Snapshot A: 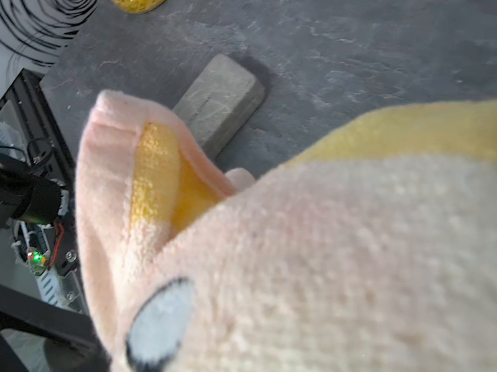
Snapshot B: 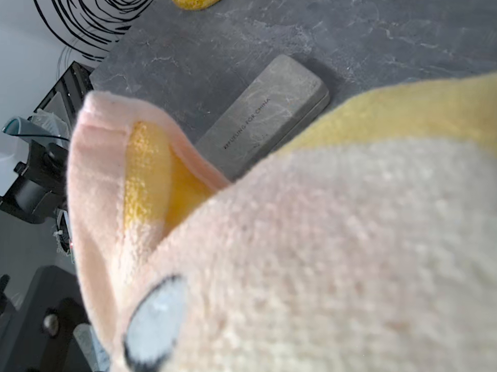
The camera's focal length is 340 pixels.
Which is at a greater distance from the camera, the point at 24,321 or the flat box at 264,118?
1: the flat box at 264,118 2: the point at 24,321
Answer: 1: the flat box at 264,118
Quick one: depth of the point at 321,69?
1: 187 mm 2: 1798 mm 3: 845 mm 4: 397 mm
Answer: 4: 397 mm
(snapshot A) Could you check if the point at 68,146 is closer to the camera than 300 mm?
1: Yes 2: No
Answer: 2: No
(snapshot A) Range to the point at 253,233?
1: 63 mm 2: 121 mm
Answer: 1: 63 mm
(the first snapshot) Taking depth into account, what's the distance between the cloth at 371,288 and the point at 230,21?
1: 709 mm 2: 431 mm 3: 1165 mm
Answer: 2: 431 mm
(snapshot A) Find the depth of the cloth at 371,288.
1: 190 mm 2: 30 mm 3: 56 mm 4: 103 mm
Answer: 3: 56 mm
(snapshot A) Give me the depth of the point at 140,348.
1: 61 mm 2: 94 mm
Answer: 1: 61 mm
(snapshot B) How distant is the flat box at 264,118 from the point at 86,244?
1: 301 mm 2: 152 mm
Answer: 1: 301 mm
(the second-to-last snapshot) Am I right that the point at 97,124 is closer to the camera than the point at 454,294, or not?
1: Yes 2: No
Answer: 2: No
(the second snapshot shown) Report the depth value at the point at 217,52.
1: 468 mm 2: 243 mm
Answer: 1: 468 mm
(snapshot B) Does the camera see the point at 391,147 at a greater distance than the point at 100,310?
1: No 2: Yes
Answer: 1: No
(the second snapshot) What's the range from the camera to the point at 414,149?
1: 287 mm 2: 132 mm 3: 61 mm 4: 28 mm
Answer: 3: 61 mm
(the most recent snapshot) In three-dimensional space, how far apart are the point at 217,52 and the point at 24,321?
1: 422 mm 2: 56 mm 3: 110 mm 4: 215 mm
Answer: 1: 422 mm
